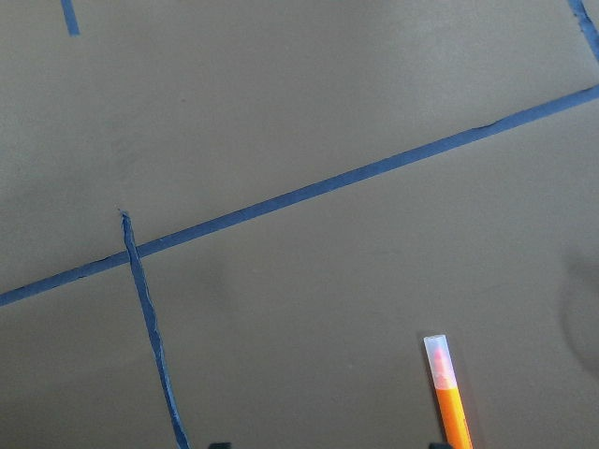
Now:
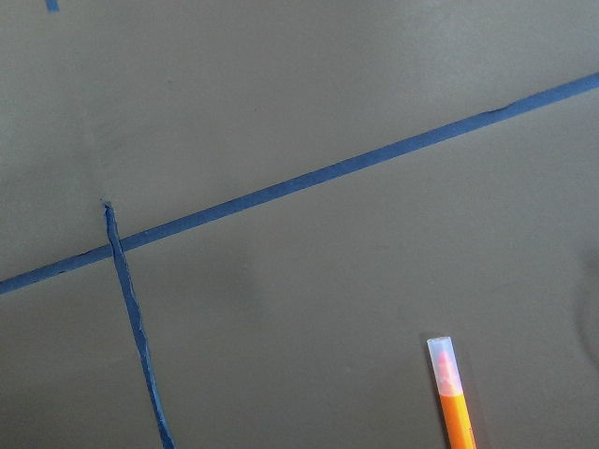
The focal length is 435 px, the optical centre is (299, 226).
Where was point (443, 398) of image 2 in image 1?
[438, 391]
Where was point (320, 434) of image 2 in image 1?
[325, 427]
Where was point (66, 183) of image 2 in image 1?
[86, 194]
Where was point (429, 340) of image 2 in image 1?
[425, 338]
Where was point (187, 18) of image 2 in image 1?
[199, 42]
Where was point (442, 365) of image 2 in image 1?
[437, 361]
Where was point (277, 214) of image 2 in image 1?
[283, 222]
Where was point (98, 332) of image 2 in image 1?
[115, 333]
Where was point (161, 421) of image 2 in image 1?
[175, 417]
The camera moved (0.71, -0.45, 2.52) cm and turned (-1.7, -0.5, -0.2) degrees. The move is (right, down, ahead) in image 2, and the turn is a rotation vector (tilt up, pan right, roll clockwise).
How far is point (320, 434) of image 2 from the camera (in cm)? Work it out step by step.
Same point in image 1: (325, 427)
Lens distortion: small
With the camera's turn undone = (325, 427) rotated by (1.7, 0.5, 0.2) degrees = (328, 412)
Disparity in y = 412 - 434 = -22 px
Pixels from centre = 412 - 226 = 186 px
Depth = (focal length * move down - pixels from centre * move ahead) / disparity = (435 * (-0.45) - 186 * 2.52) / (-22) = (-195.75 - 468.72) / (-22) = -664.47 / (-22) = 30.2 cm
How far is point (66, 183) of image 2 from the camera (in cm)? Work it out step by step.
Same point in image 1: (86, 194)
Lens distortion: small
With the camera's turn undone = (86, 194) rotated by (1.7, 0.5, 0.2) degrees = (90, 180)
Disparity in x = 90 - 66 = 24 px
Pixels from centre = 90 - 299 = -209 px
Depth = (focal length * move right - pixels from centre * move ahead) / disparity = (435 * 0.71 - (-209) * 2.52) / 24 = (308.85 - (-526.68)) / 24 = 835.53 / 24 = 34.8 cm
